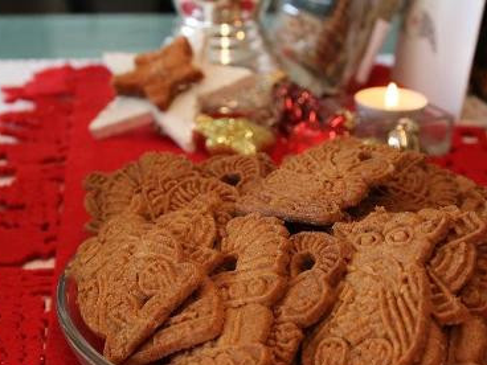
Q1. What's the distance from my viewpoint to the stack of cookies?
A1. That's 44.0cm.

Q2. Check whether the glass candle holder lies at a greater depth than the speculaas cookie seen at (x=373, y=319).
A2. yes

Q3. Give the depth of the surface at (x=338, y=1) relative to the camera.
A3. Looks like 79.9cm.

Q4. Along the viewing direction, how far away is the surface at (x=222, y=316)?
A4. Maybe 43.4cm.

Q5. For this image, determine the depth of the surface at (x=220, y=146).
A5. Estimated at 68.8cm.

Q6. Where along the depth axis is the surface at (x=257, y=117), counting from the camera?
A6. The camera is 72.9cm from the surface at (x=257, y=117).

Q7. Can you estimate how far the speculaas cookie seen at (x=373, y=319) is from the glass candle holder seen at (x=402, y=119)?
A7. That's roughly 29.4cm.

